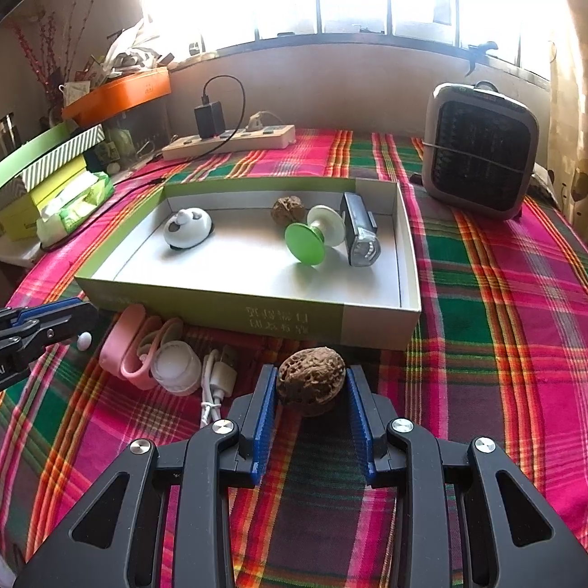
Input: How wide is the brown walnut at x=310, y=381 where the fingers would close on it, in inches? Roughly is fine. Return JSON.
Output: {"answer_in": 1}
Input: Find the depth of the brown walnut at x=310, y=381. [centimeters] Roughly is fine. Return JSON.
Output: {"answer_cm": 11}
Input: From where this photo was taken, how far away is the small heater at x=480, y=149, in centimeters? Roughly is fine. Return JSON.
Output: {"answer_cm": 19}
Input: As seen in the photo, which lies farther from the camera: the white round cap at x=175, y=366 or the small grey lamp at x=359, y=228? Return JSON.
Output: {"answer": "small grey lamp"}
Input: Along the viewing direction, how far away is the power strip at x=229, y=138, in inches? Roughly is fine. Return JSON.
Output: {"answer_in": 16}
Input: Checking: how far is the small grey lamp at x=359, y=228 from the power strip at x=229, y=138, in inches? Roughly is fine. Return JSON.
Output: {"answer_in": 14}
